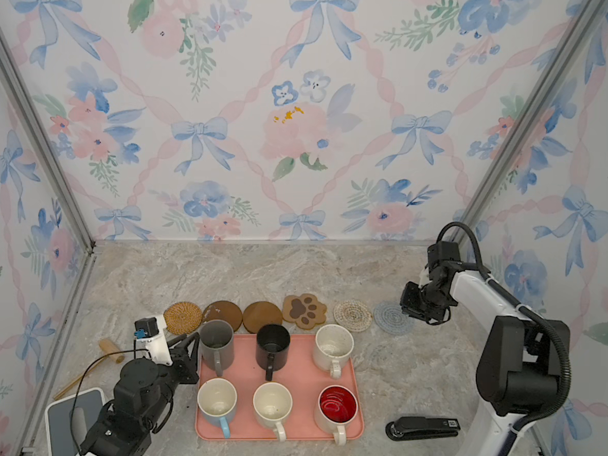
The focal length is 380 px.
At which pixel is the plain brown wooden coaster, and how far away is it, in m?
(256, 315), 1.050 m
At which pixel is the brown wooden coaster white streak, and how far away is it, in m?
(225, 311), 1.058 m
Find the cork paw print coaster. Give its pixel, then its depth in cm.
(305, 311), 106.2 cm
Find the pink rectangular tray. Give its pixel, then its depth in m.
(302, 376), 0.944 m
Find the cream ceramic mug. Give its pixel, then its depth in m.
(272, 402), 0.884 m
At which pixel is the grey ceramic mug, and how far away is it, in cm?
(217, 336), 90.3 cm
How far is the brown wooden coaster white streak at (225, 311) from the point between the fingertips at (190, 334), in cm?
28.4
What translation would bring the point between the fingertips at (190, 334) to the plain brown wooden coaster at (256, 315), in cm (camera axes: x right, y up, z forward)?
13.9, 1.6, 26.9
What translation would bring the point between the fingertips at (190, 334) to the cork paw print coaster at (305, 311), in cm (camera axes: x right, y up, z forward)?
27.6, 2.6, 28.1
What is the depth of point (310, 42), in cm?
83.2
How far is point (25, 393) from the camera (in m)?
0.936
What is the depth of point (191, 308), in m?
1.064
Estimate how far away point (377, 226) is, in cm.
122.1
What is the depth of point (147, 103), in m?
0.925
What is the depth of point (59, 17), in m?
0.787
